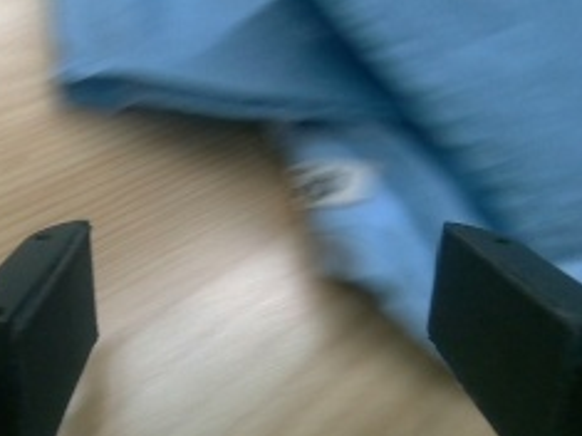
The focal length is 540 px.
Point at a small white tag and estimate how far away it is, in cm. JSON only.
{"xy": [330, 182], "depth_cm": 14.5}
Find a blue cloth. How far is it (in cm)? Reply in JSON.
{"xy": [508, 70], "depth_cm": 14.2}
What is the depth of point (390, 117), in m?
0.152
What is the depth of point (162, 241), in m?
0.139
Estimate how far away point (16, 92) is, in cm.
16.2
